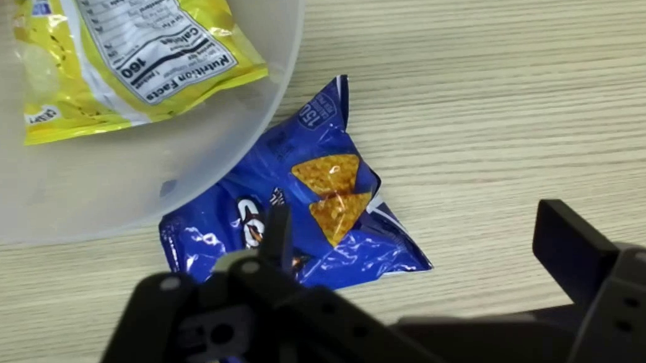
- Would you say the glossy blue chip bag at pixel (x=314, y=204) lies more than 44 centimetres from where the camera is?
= no
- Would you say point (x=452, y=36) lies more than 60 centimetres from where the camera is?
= no
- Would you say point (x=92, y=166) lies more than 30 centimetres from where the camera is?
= no
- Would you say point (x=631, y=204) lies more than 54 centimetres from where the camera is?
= no
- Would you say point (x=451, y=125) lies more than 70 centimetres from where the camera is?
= no
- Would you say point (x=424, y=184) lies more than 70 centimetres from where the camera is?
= no
